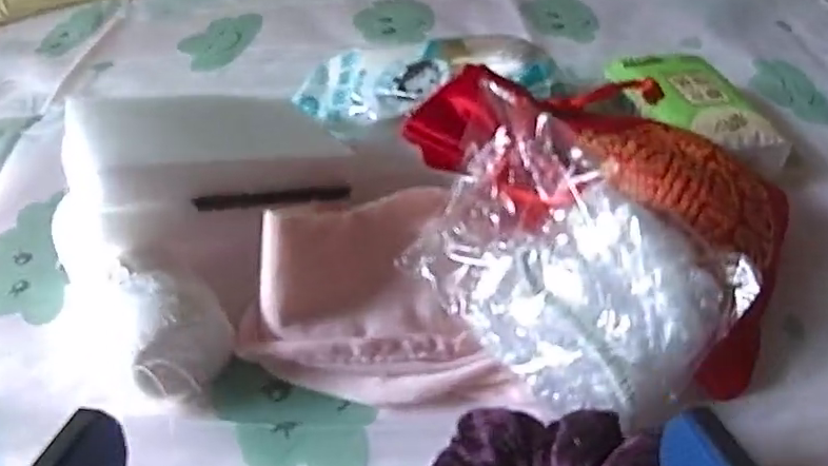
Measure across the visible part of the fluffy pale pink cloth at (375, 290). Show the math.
Actual size: about 5.7 cm
Opposite edges: (371, 202), (382, 406)
Size in the image = sqrt((382 - 371)^2 + (406 - 202)^2) = 204 px
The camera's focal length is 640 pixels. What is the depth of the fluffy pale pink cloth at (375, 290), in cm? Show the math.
Distance = focal length * actual size / size in the image = 640 * 5.7 / 204 = 17.9 cm
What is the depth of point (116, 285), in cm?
16.1
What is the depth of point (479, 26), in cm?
33.1
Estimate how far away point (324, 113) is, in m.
0.255
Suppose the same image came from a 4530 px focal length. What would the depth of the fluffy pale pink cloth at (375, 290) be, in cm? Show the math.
Distance = focal length * actual size / size in the image = 4530 * 5.7 / 204 = 126.6 cm
